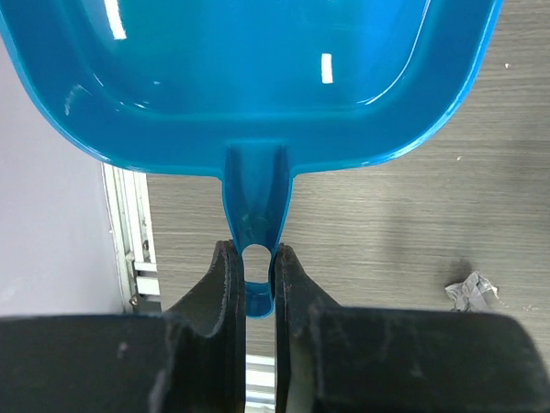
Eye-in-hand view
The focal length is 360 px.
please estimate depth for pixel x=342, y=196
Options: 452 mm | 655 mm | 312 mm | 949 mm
312 mm
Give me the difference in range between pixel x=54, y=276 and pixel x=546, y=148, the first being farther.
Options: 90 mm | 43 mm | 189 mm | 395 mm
43 mm
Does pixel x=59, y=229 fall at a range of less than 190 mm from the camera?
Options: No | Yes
No
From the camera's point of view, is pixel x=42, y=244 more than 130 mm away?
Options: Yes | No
Yes
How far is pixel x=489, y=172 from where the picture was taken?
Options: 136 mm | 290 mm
290 mm
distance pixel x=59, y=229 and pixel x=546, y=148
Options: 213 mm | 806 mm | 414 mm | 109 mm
414 mm
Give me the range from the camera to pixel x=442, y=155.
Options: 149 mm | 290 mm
290 mm
